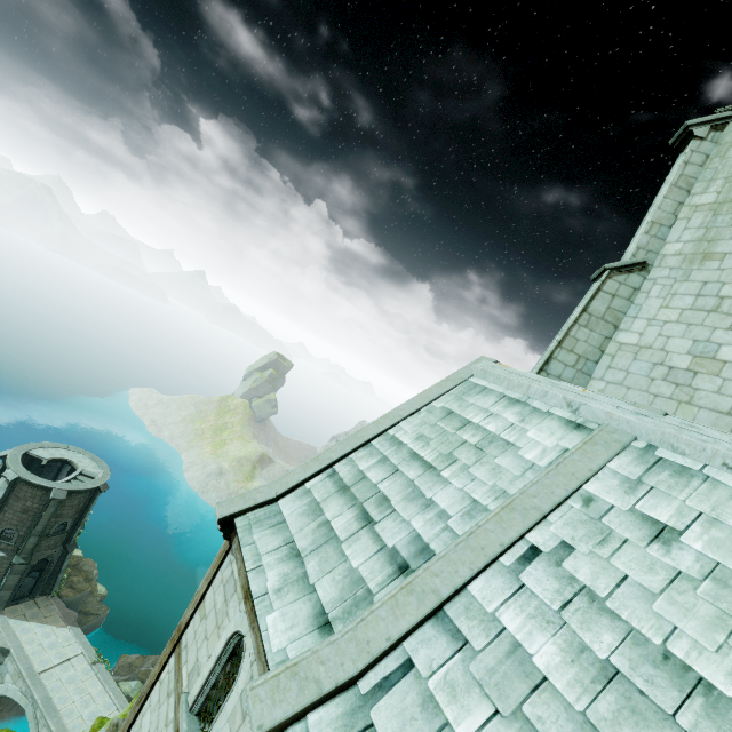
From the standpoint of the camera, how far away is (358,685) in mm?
4430

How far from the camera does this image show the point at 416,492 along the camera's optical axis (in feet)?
22.2

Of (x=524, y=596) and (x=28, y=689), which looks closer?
(x=524, y=596)

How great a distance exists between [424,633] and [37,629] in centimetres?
3706

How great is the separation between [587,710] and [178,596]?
62077 millimetres

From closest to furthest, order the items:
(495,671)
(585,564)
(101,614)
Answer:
(495,671) → (585,564) → (101,614)

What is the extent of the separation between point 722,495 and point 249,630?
7065 mm

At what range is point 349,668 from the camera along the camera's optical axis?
4496 mm

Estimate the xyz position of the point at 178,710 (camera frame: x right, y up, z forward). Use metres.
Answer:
(-3.39, -6.26, 6.64)

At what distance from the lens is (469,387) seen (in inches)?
362

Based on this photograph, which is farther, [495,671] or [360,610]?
[360,610]

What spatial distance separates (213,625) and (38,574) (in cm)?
3648

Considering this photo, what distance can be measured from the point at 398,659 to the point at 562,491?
3364mm

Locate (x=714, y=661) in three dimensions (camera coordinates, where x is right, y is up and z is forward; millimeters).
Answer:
(3429, -2911, 3604)

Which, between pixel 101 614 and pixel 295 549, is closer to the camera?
pixel 295 549

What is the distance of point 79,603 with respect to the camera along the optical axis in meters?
31.4

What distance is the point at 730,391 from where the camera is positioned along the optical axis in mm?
7098

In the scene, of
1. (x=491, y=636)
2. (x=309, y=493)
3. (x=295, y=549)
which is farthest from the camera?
(x=309, y=493)

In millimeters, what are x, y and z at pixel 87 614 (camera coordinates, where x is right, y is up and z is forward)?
(-25539, -22812, 33562)

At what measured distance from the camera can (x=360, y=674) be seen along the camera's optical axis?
4.46 metres

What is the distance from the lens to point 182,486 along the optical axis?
2586 inches

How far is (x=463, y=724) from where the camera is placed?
12.5 feet

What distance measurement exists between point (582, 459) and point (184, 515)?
6870cm
